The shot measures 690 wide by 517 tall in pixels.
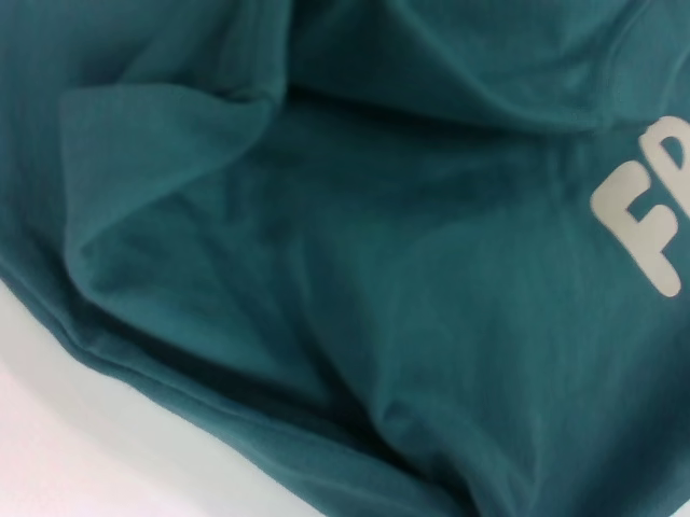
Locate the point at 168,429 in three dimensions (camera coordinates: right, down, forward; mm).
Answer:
(-47, 46, 183)

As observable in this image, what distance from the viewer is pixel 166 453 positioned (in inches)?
7.18

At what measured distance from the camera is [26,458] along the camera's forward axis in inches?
6.64

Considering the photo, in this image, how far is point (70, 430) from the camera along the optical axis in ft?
0.568

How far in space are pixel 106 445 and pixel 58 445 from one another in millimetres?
12

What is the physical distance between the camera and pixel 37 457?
0.170m

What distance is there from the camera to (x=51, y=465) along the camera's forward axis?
0.171m

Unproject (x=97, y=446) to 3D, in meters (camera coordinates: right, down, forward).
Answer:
(-0.064, 0.049, 0.175)

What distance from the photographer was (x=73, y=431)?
173 millimetres

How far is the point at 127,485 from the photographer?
0.583ft

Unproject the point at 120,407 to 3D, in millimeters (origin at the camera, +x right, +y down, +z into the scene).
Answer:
(-59, 39, 178)

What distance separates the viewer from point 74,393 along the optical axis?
0.571ft

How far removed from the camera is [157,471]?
0.181 m
